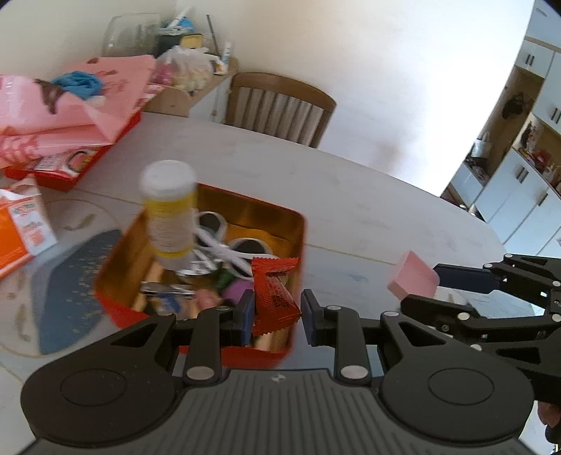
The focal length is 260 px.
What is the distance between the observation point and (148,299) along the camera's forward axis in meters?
0.25

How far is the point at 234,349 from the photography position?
193 mm

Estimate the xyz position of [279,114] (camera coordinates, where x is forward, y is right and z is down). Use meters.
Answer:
(1.086, 0.012, -0.528)

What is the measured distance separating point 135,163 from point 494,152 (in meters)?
3.42

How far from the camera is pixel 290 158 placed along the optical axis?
53.3cm

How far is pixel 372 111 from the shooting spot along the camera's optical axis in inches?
42.49

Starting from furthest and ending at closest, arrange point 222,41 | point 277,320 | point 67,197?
point 222,41
point 67,197
point 277,320

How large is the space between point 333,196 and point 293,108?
0.76m

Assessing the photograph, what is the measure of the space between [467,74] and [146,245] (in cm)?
144.6

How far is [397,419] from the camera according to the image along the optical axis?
0.04 m

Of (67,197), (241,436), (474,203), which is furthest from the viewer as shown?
(474,203)

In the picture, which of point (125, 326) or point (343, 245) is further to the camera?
point (343, 245)

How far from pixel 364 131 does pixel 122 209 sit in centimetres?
114.7

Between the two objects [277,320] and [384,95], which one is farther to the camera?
[384,95]

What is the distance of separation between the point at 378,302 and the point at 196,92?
671 mm

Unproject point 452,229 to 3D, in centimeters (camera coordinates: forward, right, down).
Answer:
(53.9, 42.8, -1.0)

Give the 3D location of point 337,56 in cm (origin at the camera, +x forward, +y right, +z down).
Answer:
(91.8, 25.7, -75.7)

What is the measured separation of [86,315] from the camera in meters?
0.22

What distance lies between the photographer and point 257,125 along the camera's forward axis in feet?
3.67

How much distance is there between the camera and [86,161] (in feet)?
0.80

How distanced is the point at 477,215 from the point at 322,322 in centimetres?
297.0

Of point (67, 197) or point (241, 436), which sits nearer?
point (241, 436)

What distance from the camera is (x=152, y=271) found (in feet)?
0.91
